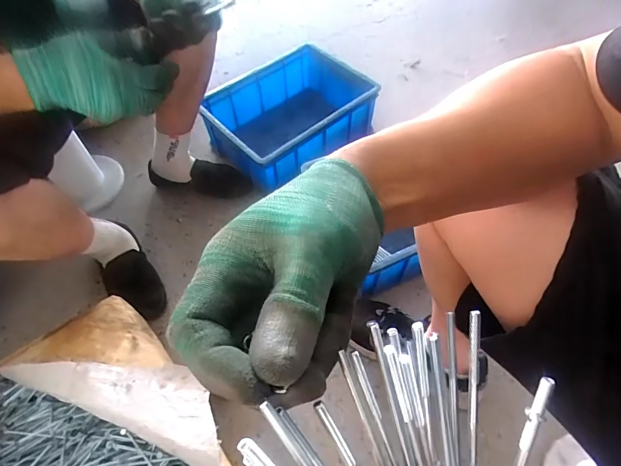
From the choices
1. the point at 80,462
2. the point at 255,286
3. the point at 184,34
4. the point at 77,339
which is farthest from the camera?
the point at 77,339

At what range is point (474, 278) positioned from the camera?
1.343ft

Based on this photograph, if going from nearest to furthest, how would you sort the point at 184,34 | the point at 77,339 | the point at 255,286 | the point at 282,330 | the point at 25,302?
the point at 282,330
the point at 255,286
the point at 184,34
the point at 77,339
the point at 25,302

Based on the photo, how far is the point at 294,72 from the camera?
1.14 metres

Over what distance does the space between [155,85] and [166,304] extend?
1.640 ft

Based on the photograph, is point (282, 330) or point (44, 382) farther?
point (44, 382)

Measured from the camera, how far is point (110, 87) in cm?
41.8

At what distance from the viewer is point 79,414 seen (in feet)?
1.83

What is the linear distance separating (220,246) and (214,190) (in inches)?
31.99

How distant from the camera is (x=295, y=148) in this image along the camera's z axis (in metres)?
0.86

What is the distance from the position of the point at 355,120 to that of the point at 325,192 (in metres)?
0.85

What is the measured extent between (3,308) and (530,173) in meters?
1.04

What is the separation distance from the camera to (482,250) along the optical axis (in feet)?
1.21

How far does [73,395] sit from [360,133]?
0.88 m

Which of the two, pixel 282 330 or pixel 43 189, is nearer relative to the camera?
pixel 282 330

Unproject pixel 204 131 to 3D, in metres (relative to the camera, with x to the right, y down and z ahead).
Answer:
(-0.310, -0.297, 1.082)

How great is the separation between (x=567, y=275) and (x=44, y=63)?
1.883ft

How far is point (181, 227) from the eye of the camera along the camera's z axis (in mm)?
932

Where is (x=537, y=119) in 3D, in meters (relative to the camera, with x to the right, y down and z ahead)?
(0.158, -0.080, 0.258)

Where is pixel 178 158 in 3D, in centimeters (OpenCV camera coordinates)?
(-31.9, -18.0, 89.4)

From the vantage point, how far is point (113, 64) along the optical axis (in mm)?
413

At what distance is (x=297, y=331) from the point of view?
15.5cm

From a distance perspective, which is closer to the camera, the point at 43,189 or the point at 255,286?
the point at 255,286
